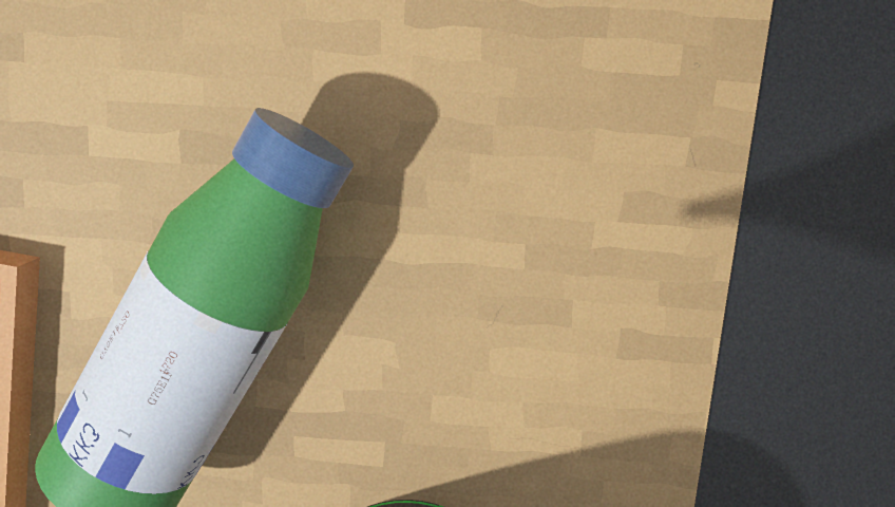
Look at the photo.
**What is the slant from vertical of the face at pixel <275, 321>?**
~26°.

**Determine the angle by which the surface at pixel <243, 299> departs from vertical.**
~63°.

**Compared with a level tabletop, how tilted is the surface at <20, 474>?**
~90°.

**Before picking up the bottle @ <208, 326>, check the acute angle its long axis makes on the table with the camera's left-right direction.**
~58°.

